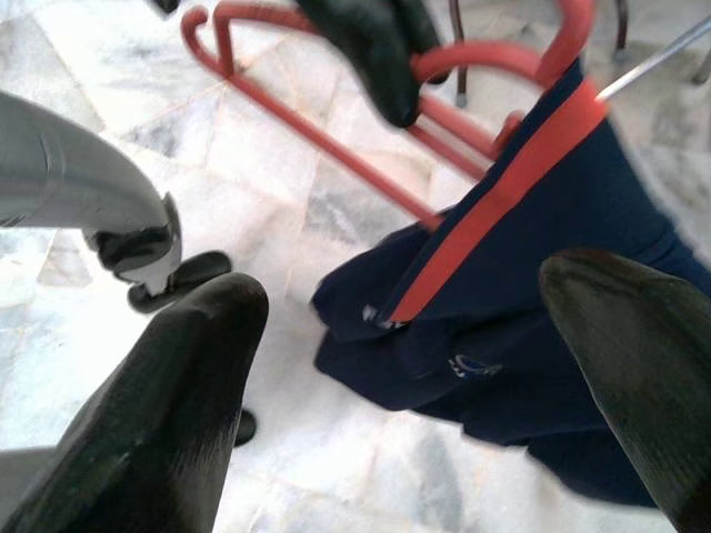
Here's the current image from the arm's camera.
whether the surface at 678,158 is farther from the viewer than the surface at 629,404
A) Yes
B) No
A
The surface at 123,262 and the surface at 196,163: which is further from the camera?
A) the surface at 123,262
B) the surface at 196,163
B
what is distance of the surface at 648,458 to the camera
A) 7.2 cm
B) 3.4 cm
A
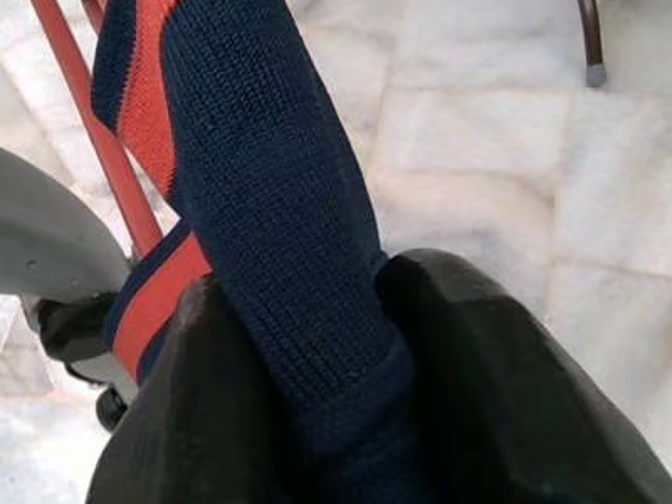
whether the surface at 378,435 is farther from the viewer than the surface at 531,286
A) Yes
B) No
B
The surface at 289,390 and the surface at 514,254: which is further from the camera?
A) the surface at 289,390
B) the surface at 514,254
B
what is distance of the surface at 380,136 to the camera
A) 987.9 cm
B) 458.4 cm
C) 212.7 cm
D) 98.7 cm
D
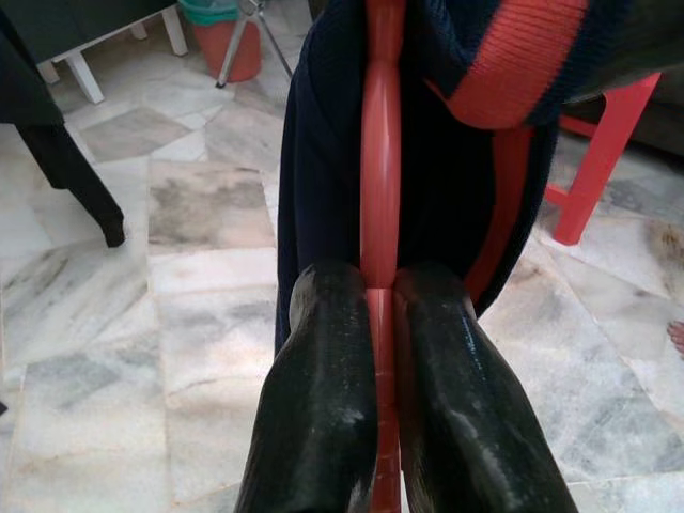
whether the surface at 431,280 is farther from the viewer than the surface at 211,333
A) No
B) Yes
A
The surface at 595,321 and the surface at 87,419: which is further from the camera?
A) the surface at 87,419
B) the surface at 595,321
B
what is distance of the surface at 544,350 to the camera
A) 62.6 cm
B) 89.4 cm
B
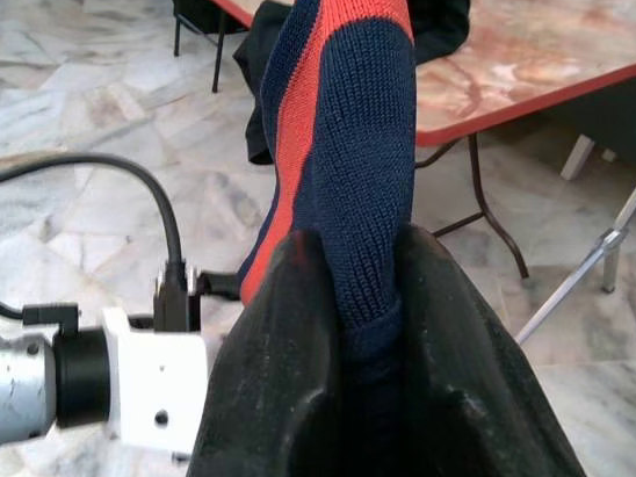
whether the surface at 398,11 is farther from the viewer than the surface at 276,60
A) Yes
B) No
B
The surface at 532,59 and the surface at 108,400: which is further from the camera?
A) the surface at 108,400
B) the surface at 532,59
B
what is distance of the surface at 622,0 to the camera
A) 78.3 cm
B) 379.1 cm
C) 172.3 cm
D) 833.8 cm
A
